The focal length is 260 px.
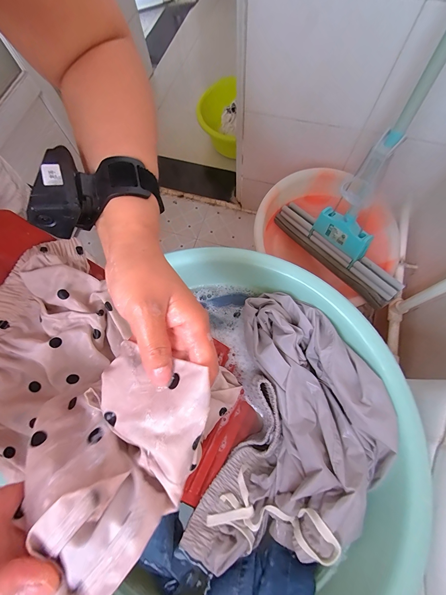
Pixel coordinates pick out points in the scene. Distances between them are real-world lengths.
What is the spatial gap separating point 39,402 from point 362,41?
0.880 m

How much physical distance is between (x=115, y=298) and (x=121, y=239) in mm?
45

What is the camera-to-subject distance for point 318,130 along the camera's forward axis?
721 mm

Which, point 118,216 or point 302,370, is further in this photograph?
point 302,370

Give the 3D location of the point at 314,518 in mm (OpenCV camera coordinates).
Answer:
(100, 242, 280)

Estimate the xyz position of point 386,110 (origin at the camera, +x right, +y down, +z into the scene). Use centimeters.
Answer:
(45.1, -51.5, 70.6)

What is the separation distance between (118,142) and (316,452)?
1.207 ft

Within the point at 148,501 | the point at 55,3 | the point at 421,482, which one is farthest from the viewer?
the point at 421,482

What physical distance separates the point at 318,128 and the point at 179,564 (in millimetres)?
947

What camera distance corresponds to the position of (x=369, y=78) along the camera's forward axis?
61.0 cm

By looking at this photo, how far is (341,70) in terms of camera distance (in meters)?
0.639

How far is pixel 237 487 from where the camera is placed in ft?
1.066

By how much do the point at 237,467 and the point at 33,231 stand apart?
395 millimetres

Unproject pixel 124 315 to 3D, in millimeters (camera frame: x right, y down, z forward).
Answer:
(-67, 12, 174)

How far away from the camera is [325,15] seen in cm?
54.1

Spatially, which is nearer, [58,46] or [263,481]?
[58,46]

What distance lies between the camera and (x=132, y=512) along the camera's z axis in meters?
0.148

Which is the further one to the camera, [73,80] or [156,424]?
[73,80]

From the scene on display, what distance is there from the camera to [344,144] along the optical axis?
2.285ft

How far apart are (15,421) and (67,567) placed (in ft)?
0.619

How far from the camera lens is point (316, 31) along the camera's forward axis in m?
0.593

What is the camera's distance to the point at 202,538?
306 mm

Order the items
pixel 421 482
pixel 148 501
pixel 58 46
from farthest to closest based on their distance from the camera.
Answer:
pixel 421 482 > pixel 58 46 > pixel 148 501
